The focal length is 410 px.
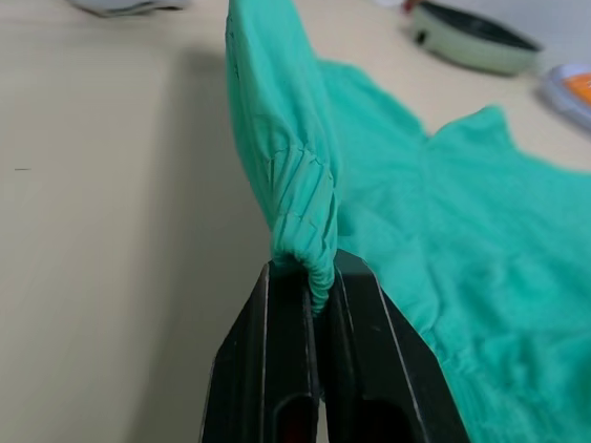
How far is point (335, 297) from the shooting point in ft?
0.229

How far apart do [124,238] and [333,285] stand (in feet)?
0.486

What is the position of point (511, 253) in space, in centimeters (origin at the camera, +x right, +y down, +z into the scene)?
(12.8, 1.9, 24.5)

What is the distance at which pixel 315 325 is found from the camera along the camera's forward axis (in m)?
0.069

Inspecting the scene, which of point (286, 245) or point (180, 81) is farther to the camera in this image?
point (180, 81)

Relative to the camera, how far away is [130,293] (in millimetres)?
169

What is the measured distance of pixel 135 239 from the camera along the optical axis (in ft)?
0.631

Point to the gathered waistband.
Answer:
[299,201]

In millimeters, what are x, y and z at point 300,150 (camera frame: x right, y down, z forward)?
(1, -16, 96)

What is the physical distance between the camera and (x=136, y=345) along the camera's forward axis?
151mm

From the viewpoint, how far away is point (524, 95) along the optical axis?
22.03 inches

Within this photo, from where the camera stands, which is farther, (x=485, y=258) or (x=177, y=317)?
(x=485, y=258)

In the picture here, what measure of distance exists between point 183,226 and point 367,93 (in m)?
0.221

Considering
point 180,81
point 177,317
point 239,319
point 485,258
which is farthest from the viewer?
point 180,81

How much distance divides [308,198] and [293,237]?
12 millimetres

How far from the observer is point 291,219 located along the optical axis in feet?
0.253

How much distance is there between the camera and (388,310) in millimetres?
69

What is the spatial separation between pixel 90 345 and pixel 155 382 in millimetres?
29
